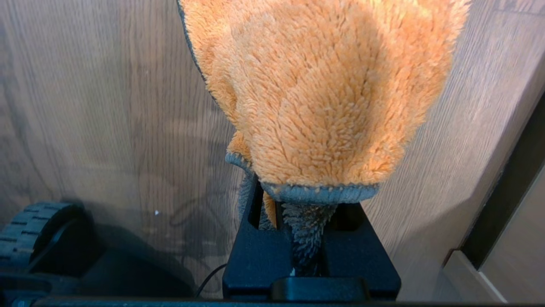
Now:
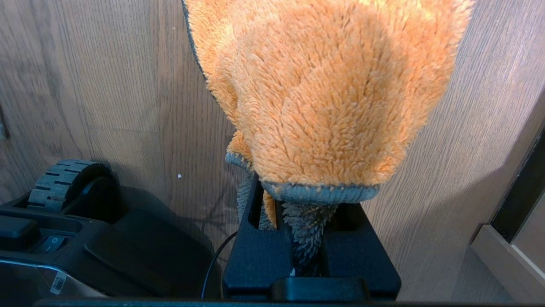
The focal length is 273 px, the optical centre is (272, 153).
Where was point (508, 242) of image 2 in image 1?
[476, 269]
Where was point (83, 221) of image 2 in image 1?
[53, 280]
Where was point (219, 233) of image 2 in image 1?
[199, 265]
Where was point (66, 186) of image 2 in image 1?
[34, 236]
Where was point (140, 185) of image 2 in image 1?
[116, 223]
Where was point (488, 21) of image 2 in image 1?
[454, 68]
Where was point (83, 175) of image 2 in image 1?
[53, 220]
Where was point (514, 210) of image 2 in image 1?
[481, 238]
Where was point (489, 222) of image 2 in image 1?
[459, 248]
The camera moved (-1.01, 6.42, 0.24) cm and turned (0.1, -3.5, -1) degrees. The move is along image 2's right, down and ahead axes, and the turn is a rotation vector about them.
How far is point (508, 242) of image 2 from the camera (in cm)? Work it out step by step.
Match in image 1: (476, 269)
Lens distortion: too large to triangulate
Depth by eye ≈ 46.0 cm
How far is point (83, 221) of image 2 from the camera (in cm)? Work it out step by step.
Match in image 1: (53, 280)
Lens distortion: small
Corrected for the turn = (53, 280) rotated by (-0.1, 3.5, 1) degrees = (77, 271)
Parallax in y = 271 − 221 = 50 px
Pixels from centre = 271 − 153 = 118 px
Depth = (focal length × move down − pixels from centre × move ahead) ÷ parallax = (273 × 6.42 − 118 × 0.24) ÷ 50 = (1752.66 − 28.32) ÷ 50 = 1724.34 ÷ 50 = 34.5 cm
